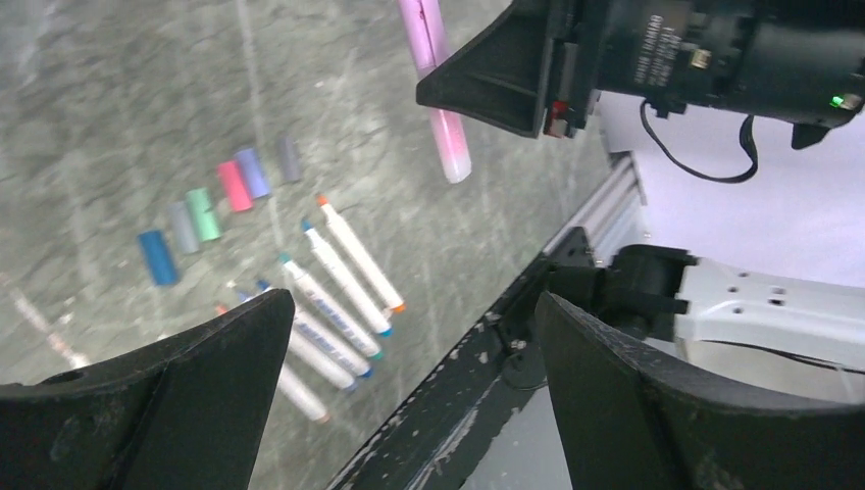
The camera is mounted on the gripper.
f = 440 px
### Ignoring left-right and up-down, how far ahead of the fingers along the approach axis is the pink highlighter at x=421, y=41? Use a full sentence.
The axial distance from the jaws to the pink highlighter at x=421, y=41 is 17.2 centimetres.

